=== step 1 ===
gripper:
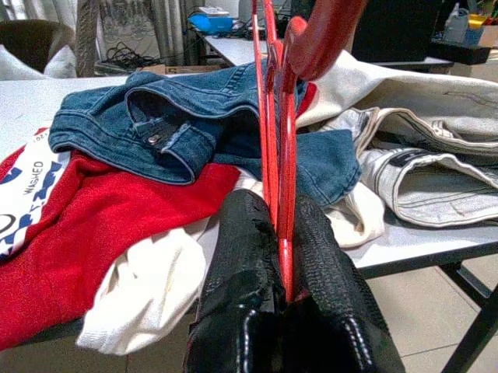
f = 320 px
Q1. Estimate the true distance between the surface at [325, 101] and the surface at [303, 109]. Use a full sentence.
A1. The surface at [325, 101] and the surface at [303, 109] sit about 3.0 cm from each other.

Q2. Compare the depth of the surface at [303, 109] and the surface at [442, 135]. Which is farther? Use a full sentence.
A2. Comparing the surface at [442, 135] and the surface at [303, 109], the more distant object is the surface at [303, 109].

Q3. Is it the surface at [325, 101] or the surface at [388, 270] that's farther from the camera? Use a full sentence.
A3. Depth comparison of the surface at [325, 101] and the surface at [388, 270]: the farther is the surface at [325, 101].

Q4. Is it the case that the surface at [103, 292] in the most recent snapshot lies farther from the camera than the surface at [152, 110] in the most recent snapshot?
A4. nope

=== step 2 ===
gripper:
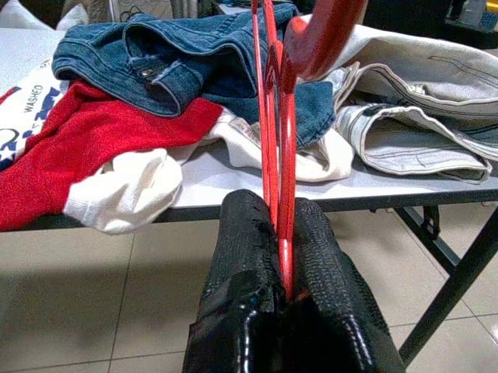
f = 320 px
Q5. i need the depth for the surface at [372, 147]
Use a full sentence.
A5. The camera sees the surface at [372, 147] at a depth of 32.8 cm.

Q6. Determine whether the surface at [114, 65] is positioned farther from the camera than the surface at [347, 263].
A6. yep

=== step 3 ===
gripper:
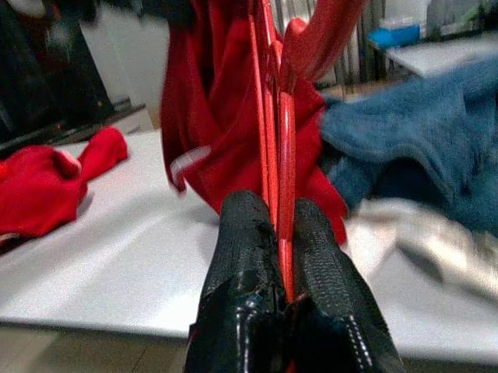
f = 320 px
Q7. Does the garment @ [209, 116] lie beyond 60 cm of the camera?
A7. nope

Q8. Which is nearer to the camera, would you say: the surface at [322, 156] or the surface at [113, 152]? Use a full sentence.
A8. In this photo, of the surface at [322, 156] and the surface at [113, 152], the one closer to the camera is the surface at [322, 156].

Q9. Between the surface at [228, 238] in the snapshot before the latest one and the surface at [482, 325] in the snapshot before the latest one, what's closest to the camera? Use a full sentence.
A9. Comparing the surface at [228, 238] in the snapshot before the latest one and the surface at [482, 325] in the snapshot before the latest one, the smaller distance from the camera belongs to the surface at [228, 238] in the snapshot before the latest one.

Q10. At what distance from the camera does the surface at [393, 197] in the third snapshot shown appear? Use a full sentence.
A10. Measured from the camera, the surface at [393, 197] in the third snapshot shown is 25.5 cm away.

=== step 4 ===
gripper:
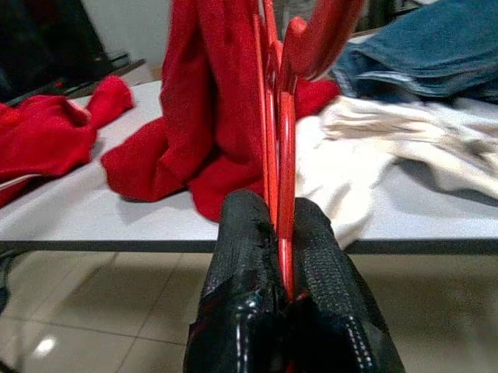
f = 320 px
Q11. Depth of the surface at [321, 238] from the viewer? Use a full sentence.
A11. The surface at [321, 238] is at a depth of 6.8 cm.

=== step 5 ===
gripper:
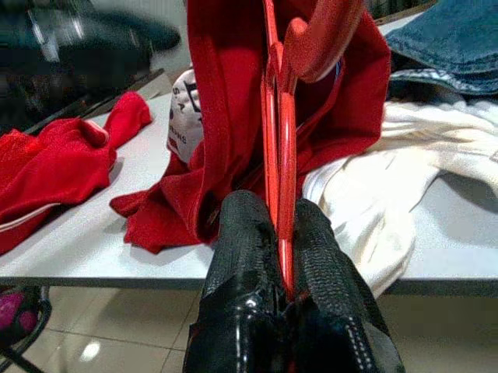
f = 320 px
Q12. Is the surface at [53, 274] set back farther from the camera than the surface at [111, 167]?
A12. nope

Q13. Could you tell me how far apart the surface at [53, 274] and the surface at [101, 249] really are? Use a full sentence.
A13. The distance from the surface at [53, 274] to the surface at [101, 249] is 5.6 cm.

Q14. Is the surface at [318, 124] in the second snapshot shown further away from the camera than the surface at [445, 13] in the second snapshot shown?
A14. nope

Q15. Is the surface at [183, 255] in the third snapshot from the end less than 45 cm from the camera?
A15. yep

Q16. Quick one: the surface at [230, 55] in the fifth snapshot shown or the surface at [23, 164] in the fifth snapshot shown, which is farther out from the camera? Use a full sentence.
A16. Comparing how far the surface at [23, 164] in the fifth snapshot shown and the surface at [230, 55] in the fifth snapshot shown are from the camera, the farther is the surface at [23, 164] in the fifth snapshot shown.

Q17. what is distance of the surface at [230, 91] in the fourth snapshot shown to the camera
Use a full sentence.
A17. The surface at [230, 91] in the fourth snapshot shown has a depth from the camera of 23.6 cm.

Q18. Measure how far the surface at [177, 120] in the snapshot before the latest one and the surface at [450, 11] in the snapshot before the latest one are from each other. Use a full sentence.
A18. The segment joining the surface at [177, 120] in the snapshot before the latest one and the surface at [450, 11] in the snapshot before the latest one has a length of 26.4 cm.

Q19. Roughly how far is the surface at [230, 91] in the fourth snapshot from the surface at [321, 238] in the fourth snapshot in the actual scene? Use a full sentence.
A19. The surface at [230, 91] in the fourth snapshot and the surface at [321, 238] in the fourth snapshot are 18.9 cm apart.

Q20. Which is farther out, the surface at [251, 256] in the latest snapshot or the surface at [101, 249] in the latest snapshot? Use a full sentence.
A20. Of the surface at [251, 256] in the latest snapshot and the surface at [101, 249] in the latest snapshot, the one with the larger depth is the surface at [101, 249] in the latest snapshot.

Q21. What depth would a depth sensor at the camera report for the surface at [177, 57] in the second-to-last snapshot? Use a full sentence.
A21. Along the camera's viewing axis, the surface at [177, 57] in the second-to-last snapshot is 25.2 cm out.

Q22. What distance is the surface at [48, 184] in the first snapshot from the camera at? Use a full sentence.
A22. The z-distance from the camera to the surface at [48, 184] in the first snapshot is 28.3 cm.

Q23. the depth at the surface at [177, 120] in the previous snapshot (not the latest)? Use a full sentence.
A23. The distance from the camera to the surface at [177, 120] in the previous snapshot (not the latest) is 28.3 cm.

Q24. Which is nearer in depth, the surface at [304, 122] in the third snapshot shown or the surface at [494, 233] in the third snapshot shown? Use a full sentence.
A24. Checking the surface at [304, 122] in the third snapshot shown against the surface at [494, 233] in the third snapshot shown, the one with less depth is the surface at [494, 233] in the third snapshot shown.

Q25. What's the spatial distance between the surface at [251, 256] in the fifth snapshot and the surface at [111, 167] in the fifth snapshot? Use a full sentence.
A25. The actual distance between the surface at [251, 256] in the fifth snapshot and the surface at [111, 167] in the fifth snapshot is close to 55.4 cm.

